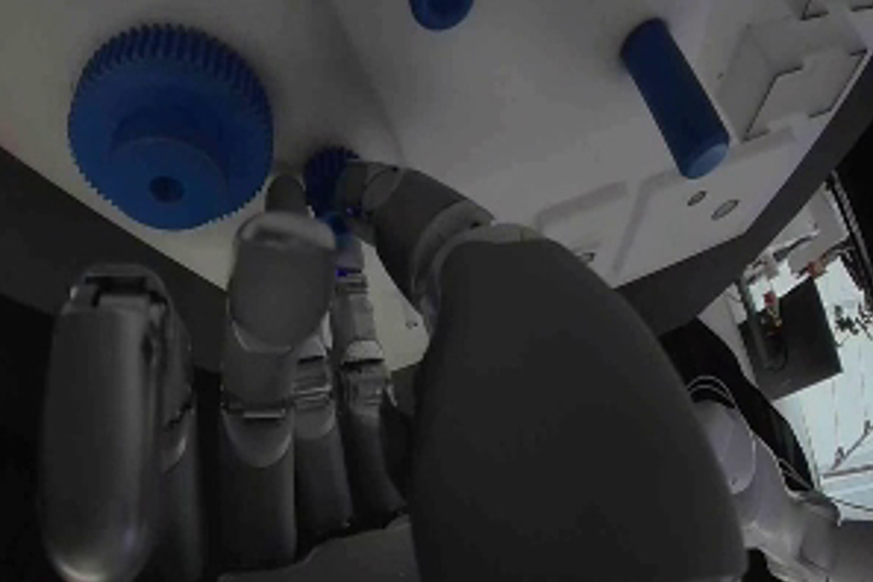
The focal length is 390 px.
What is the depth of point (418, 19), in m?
0.069
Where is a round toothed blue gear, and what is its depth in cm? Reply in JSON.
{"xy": [169, 124], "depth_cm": 8.4}
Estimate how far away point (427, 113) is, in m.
0.113
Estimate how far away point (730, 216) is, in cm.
25.3
